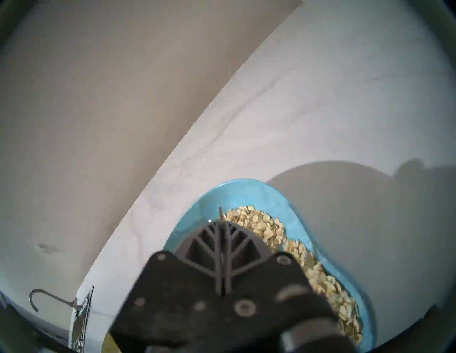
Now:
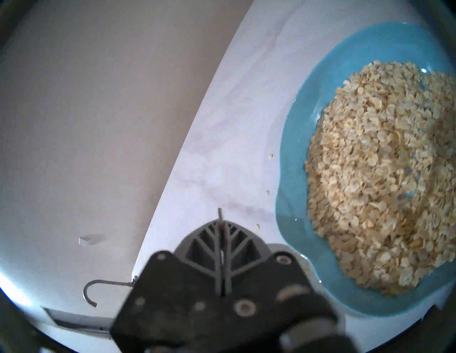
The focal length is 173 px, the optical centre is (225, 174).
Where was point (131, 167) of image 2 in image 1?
[95, 194]
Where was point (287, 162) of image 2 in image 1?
hidden
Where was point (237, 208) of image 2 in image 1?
hidden
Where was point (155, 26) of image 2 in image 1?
[144, 75]
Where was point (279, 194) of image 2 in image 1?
hidden
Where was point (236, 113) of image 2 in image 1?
[180, 183]
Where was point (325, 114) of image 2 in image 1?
hidden
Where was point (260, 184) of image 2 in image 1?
hidden
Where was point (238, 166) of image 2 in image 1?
[162, 237]
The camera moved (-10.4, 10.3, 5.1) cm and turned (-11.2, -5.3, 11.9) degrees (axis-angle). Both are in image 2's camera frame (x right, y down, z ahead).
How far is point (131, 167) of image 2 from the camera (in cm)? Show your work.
Same point in image 1: (95, 194)
Lens distortion: too large to triangulate
Estimated depth ≈ 90.4 cm
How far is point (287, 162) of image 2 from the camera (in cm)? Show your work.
Same point in image 1: hidden, so can't triangulate
Estimated depth ≈ 18.3 cm
